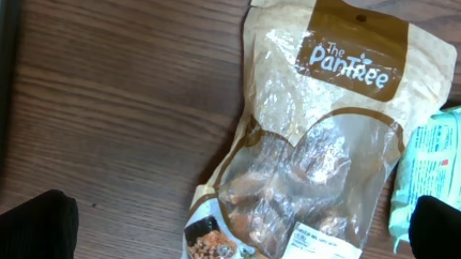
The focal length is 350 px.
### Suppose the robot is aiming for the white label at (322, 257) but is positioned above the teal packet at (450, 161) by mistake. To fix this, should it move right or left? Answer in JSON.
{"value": "left"}

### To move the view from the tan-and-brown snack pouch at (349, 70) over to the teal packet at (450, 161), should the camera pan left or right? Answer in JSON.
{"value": "right"}

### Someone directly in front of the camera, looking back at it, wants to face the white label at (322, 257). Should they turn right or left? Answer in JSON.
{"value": "left"}

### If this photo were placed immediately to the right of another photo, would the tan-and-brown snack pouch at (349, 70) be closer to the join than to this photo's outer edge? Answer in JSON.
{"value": "no"}

